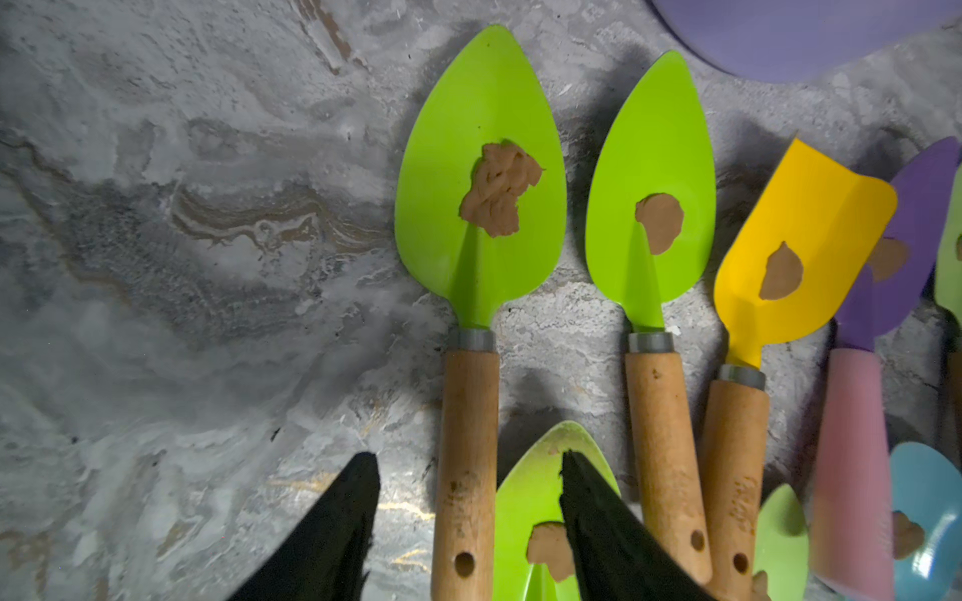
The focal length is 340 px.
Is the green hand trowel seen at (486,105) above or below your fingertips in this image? above
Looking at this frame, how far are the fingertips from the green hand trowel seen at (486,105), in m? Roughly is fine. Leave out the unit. 0.13
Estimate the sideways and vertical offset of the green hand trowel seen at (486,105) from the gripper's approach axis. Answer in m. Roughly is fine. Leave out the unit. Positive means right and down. (0.01, -0.09)
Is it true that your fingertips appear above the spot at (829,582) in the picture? yes
